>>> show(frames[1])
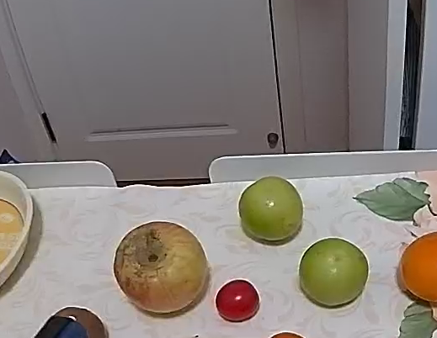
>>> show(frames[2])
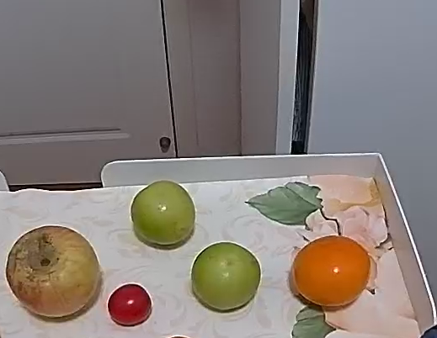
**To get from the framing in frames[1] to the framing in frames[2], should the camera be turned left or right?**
right

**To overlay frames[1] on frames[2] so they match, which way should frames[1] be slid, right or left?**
left

